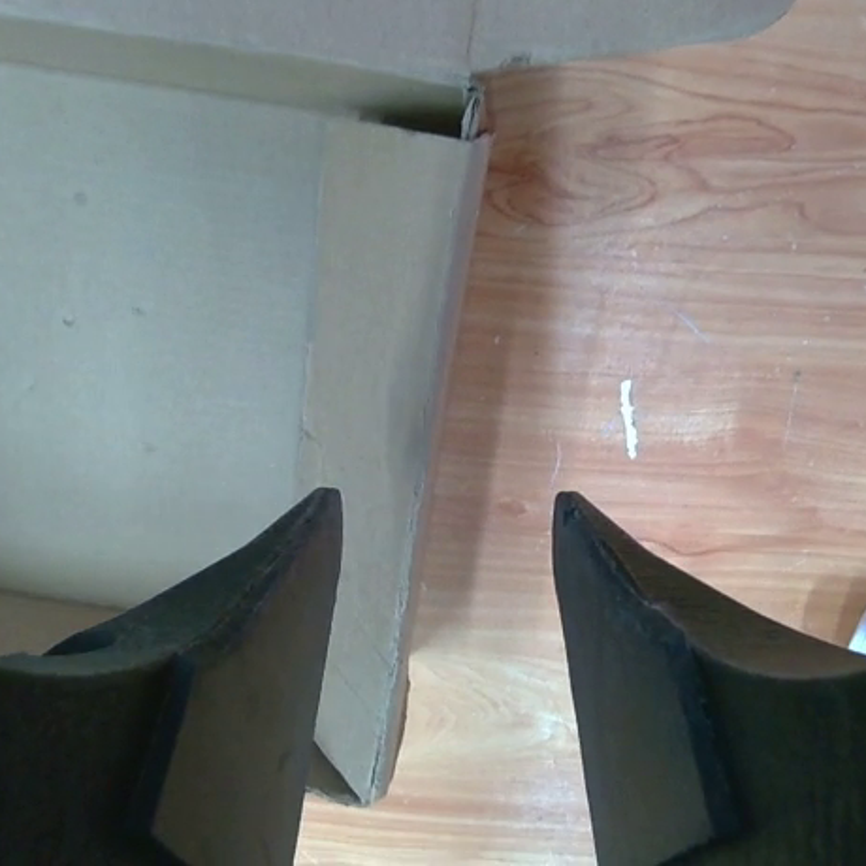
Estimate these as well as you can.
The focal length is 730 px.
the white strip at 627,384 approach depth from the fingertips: 6.8 cm
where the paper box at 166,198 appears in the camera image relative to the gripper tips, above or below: above
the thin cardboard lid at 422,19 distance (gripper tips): 12.7 cm
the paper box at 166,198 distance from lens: 20.9 cm
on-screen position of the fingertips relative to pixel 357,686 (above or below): above
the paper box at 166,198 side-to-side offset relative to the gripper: left 7.6 cm
